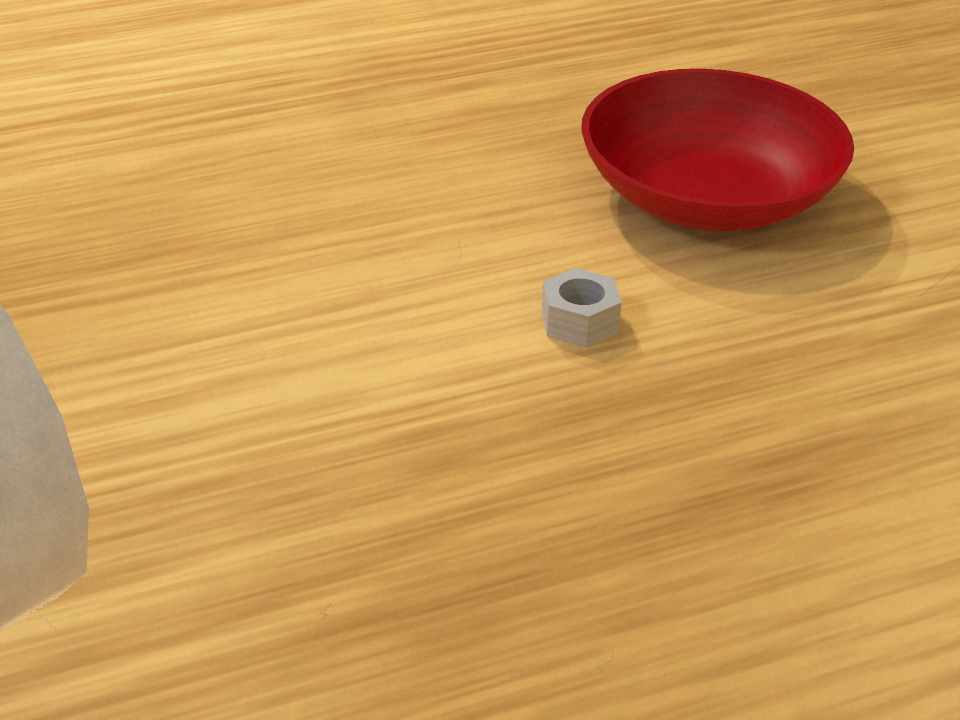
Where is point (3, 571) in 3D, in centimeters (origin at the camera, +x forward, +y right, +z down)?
(30.1, -8.3, 3.7)

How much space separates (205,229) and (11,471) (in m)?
0.367

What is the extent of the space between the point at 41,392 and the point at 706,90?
460 millimetres

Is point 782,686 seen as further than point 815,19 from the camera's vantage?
No

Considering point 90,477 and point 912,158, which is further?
point 912,158

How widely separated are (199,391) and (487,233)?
0.139 meters

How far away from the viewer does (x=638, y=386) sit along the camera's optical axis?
0.587m

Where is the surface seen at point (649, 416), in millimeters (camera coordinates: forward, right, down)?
(574, 56, 19)

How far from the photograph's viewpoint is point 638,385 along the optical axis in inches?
23.12

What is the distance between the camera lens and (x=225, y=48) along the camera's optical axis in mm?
771

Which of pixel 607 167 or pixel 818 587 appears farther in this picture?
pixel 607 167

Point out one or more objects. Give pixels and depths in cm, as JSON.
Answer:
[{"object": "bowl", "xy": [716, 147], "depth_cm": 70.6}]

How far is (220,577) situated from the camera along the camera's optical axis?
0.509 m

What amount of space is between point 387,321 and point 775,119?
19.7cm

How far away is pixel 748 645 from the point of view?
1.619ft

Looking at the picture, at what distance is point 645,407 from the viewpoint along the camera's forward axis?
22.75 inches

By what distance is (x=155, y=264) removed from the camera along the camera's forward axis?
0.636 m

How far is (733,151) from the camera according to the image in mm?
704
